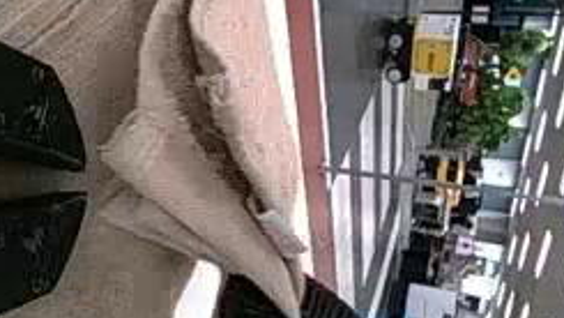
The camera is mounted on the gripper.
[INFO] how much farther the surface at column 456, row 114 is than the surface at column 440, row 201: 177 cm
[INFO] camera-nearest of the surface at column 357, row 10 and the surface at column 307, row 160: the surface at column 307, row 160
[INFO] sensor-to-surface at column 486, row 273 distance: 1033 cm
